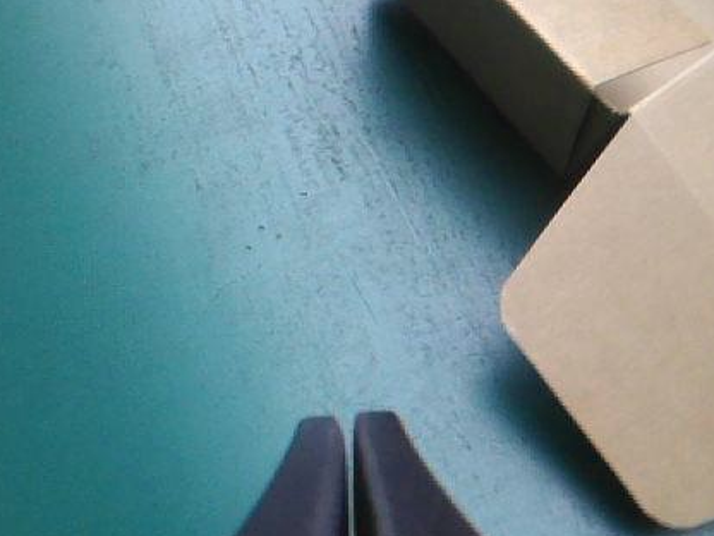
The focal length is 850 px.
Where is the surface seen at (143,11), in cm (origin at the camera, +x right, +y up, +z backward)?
(-13.2, 15.8, -51.9)

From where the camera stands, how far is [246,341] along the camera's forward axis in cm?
42.2

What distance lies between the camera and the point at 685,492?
0.345m

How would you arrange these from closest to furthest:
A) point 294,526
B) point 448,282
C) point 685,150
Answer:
point 294,526 < point 685,150 < point 448,282

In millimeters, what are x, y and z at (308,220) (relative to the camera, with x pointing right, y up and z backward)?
(-26, 25, -451)

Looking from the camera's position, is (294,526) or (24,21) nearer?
(294,526)

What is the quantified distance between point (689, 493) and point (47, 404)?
0.291 metres

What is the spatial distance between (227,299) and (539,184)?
0.576 ft

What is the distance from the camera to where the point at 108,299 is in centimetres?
43.5

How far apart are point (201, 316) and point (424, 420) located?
0.123m

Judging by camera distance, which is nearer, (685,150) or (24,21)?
(685,150)

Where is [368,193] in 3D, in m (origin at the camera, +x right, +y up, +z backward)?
(0.006, 0.040, -0.456)

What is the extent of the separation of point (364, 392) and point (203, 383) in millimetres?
79

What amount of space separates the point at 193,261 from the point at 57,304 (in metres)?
0.072

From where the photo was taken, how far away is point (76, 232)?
0.453m

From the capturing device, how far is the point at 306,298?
431 mm

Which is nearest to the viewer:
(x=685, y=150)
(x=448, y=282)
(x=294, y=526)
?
(x=294, y=526)

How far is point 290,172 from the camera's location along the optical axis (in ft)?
1.524

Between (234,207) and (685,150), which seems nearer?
(685,150)

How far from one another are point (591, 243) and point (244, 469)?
186 mm

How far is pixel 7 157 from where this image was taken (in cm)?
47.6

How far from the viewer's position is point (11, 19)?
521mm

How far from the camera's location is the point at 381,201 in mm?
454
